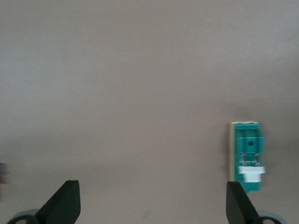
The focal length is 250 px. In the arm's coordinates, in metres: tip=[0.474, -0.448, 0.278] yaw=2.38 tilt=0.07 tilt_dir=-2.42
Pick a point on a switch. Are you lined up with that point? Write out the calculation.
Switch: at (246, 156)
Spot straight below the gripper: (162, 132)
Offset right in the image ≈ 0.139 m
Offset up in the image ≈ -0.036 m
Image right, in the arm's axes = (cos(yaw), sin(yaw)) = (cos(2.38), sin(2.38)) = (-0.724, 0.690)
Image up, in the arm's axes = (-sin(yaw), cos(yaw)) = (-0.690, -0.724)
Move = offset right × image right + offset up × image up = 0.139 × (-0.724, 0.690) + (-0.036) × (-0.690, -0.724) = (-0.076, 0.122) m
Goal = tip + move = (0.474, -0.448) + (-0.076, 0.122) = (0.398, -0.326) m
Length of the move = √((-0.076)² + 0.122²) = 0.144 m
Lined up (within 0.02 m)? 0.144 ≥ 0.02, so no
